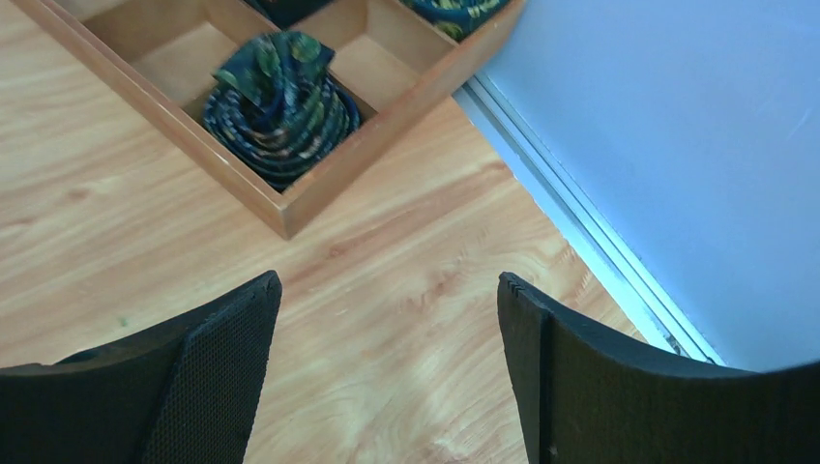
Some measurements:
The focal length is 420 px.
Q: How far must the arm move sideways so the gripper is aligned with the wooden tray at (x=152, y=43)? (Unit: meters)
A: left by 0.174 m
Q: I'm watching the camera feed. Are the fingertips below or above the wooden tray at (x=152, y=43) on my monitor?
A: below
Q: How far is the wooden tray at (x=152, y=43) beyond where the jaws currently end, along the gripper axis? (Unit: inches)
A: around 8.1 in
